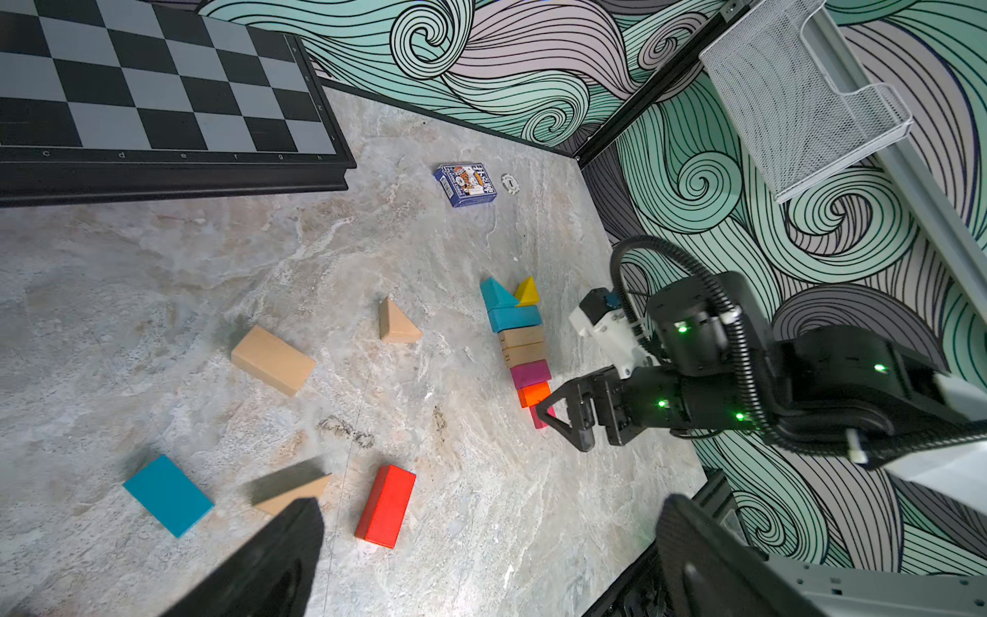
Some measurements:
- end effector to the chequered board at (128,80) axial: 29.1 cm
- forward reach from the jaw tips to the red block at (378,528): 12.6 cm
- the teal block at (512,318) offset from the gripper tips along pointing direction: 37.8 cm
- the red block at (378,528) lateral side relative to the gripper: Left
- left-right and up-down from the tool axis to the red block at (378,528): Left 9.3 cm and down 20.0 cm
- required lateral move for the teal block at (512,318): Right
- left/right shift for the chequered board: Left 31.0 cm
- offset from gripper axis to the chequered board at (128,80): Left 31.0 cm and up 12.3 cm
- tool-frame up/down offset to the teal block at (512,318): Down 14.0 cm
